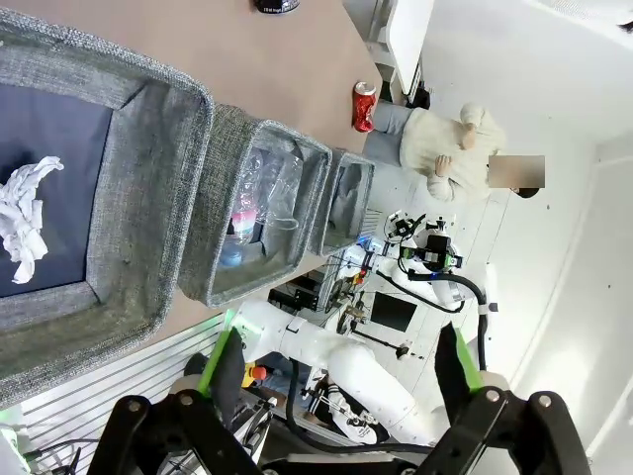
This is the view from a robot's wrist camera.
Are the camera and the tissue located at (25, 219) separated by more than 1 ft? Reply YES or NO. NO
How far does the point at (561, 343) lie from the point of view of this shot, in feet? 8.5
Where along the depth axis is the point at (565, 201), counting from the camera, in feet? 10.2
